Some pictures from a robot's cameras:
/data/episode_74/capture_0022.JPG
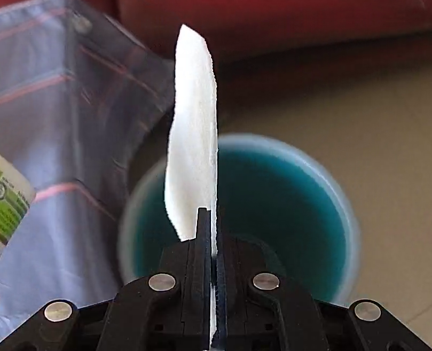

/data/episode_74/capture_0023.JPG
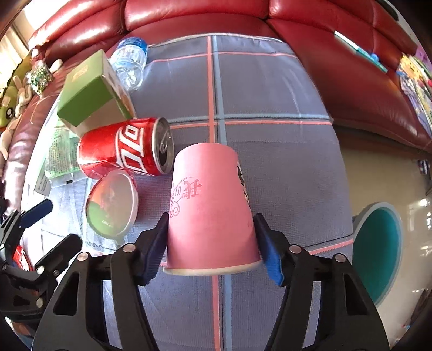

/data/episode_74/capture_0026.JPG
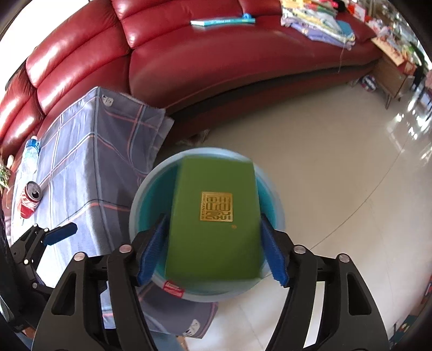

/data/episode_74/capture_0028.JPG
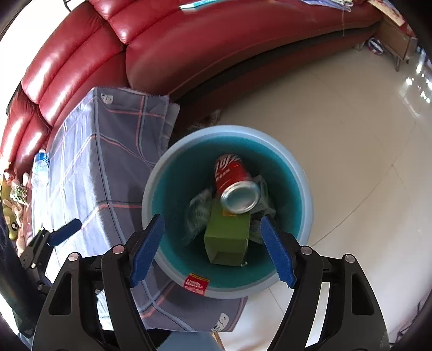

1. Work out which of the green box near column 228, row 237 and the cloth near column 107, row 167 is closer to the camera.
The green box
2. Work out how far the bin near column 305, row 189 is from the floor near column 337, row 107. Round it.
27 inches
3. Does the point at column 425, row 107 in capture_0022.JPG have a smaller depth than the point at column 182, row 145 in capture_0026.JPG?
No
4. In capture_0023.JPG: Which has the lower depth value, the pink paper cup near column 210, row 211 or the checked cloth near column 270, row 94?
The pink paper cup
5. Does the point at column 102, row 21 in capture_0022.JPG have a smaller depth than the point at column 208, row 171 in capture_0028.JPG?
No
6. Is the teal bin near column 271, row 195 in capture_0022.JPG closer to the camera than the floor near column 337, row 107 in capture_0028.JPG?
Yes
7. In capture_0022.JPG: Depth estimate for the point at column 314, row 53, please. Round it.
26 inches
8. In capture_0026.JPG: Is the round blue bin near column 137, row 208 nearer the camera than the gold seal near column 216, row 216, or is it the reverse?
The gold seal
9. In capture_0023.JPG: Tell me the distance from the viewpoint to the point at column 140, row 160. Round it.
5 inches
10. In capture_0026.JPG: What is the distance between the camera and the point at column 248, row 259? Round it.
4 inches
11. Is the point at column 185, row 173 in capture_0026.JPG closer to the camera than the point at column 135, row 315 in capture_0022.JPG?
No
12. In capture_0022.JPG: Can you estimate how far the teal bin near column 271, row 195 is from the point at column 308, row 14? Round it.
15 inches
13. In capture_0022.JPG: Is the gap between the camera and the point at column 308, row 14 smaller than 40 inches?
Yes
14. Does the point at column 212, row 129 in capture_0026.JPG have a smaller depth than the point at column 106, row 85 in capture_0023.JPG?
No
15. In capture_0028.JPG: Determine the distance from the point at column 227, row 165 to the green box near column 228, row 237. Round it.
4 inches
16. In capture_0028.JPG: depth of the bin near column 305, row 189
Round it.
7 inches
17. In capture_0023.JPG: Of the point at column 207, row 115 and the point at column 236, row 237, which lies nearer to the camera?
The point at column 236, row 237
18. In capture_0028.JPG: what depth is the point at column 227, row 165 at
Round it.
10 inches
